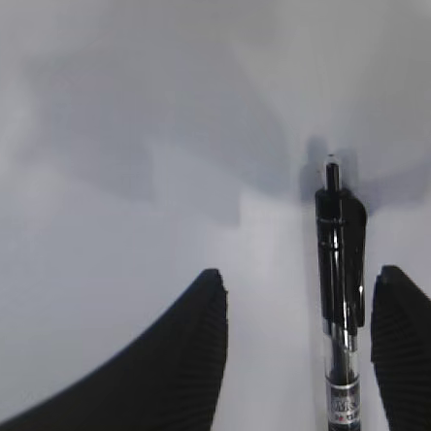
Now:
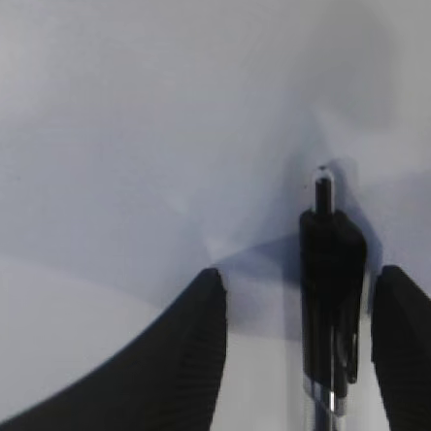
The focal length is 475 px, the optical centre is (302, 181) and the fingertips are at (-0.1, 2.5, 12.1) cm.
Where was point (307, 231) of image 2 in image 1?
[321, 204]
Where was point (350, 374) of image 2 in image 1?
[359, 319]
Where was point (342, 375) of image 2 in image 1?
[352, 316]
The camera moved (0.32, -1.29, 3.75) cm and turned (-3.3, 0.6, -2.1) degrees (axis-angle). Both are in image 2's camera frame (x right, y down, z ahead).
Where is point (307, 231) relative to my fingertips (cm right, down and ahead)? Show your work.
In image 1: (321, 204)
Lens distortion: small
Without the rotation = (321, 204) rotated by (3.3, -0.6, 2.1) degrees = (316, 177)
Disparity in y = 177 − 231 = -54 px
Pixels from centre = 177 − 181 = -4 px
Depth = (focal length × move down − pixels from centre × move ahead) ÷ disparity = (475 × (-1.29) − (-4) × 3.75) ÷ (-54) = (-612.75 − (-15)) ÷ (-54) = -597.75 ÷ (-54) = 11.1 cm
Right of the camera = (x − centre x) × depth ÷ focal length = (307 − 302) × 11.1 ÷ 475 = 0.1 cm
Down from the camera = (y − centre y) × depth ÷ focal length = (231 − 181) × 11.1 ÷ 475 = 1.2 cm
From the fingertips = (right, down, depth) − fingertips = (0.1, 1.2, 11.1) − (-0.1, 2.5, 12.1) = (0.2, -1.3, -1.0) cm
Would the fingertips close on that exact spot? maybe
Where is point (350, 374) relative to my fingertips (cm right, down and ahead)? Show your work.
In image 1: (359, 319)
Lens distortion: small
Without the rotation = (359, 319) rotated by (3.3, -0.6, 2.1) degrees = (349, 292)
Disparity in y = 292 − 374 = -82 px
Pixels from centre = 292 − 181 = 111 px
Depth = (focal length × move down − pixels from centre × move ahead) ÷ disparity = (475 × (-1.29) − 111 × 3.75) ÷ (-82) = (-612.75 − 416.25) ÷ (-82) = -1029 ÷ (-82) = 12.5 cm
Right of the camera = (x − centre x) × depth ÷ focal length = (350 − 302) × 12.5 ÷ 475 = 1.3 cm
Down from the camera = (y − centre y) × depth ÷ focal length = (374 − 181) × 12.5 ÷ 475 = 5.1 cm
From the fingertips = (right, down, depth) − fingertips = (1.3, 5.1, 12.5) − (-0.1, 2.5, 12.1) = (1.4, 2.6, 0.4) cm
Would the fingertips close on that exact spot? no
